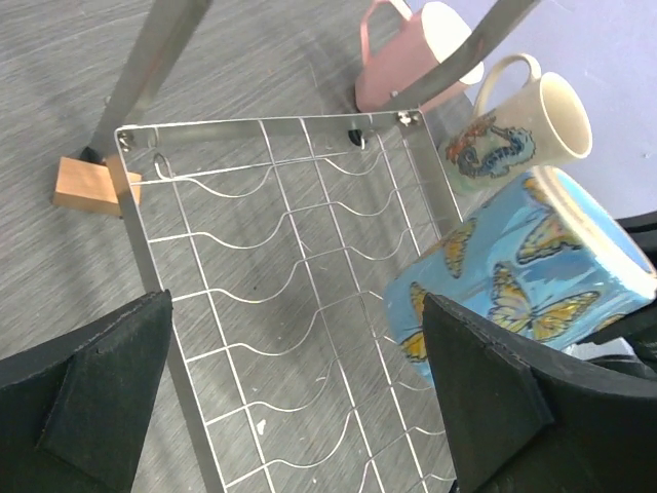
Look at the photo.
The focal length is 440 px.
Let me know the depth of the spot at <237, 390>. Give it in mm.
roughly 323 millimetres
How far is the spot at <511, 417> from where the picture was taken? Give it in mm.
roughly 89 millimetres
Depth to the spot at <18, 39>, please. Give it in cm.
roughly 29.2 centimetres
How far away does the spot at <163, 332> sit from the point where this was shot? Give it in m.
roughly 0.138 metres
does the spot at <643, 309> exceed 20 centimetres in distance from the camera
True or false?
true
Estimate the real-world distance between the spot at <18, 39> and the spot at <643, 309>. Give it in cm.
roughly 44.3 centimetres
